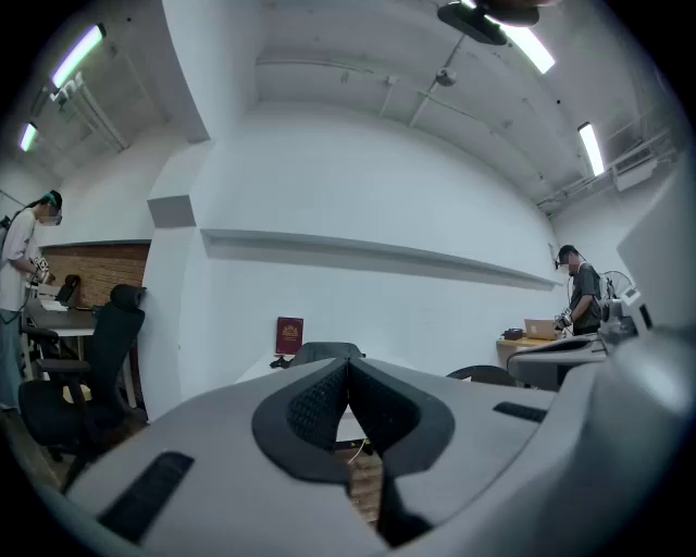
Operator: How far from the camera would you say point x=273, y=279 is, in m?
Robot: 1.021 m.
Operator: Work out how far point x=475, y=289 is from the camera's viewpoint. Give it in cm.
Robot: 133.9 cm.
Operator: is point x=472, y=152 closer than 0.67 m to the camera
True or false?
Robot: False.
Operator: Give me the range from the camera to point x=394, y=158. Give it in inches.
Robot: 47.0 in.
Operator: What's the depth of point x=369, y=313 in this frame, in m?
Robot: 1.108 m.
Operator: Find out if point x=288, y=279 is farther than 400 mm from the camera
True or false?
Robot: True.
